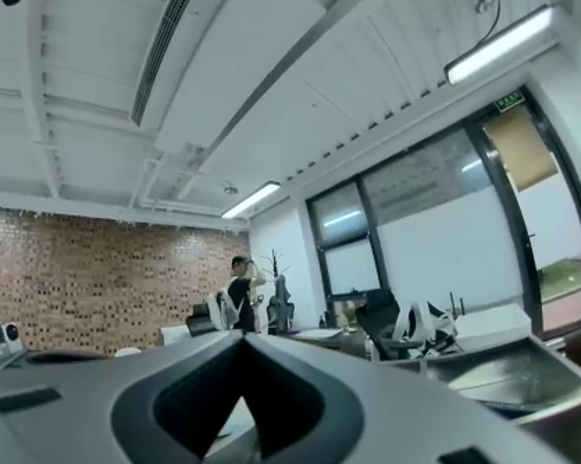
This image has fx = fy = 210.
Which would the camera see as farther away: point 427,124 or point 394,164?
Point 394,164
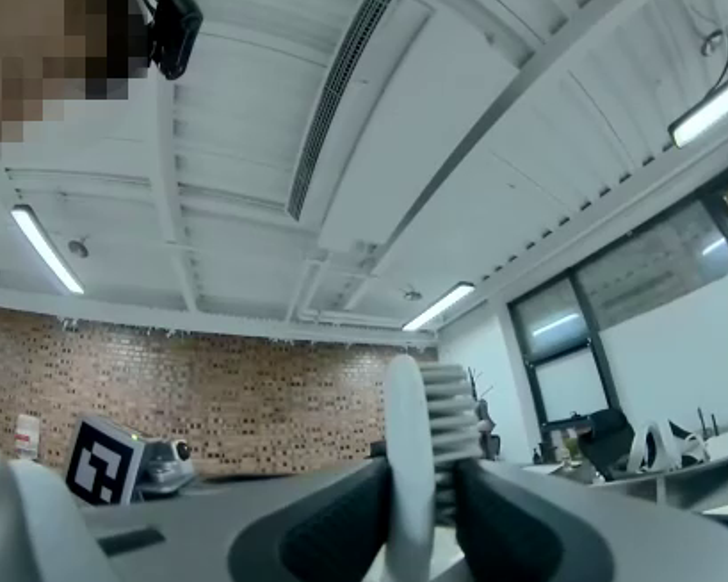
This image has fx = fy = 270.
Which would the camera see as farther away: point 598,262 or point 184,355?
Point 184,355
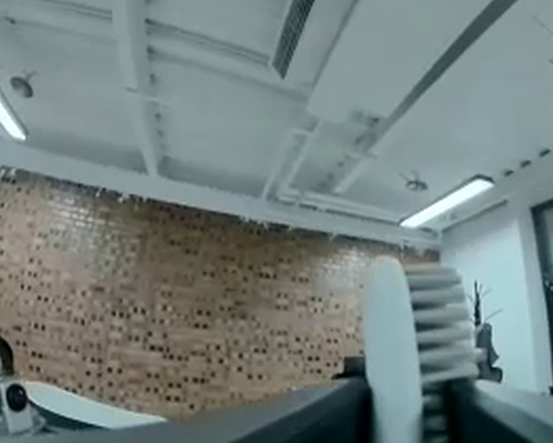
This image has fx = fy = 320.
Which would the camera see as farther away: point 408,11 or point 551,283?
Point 551,283
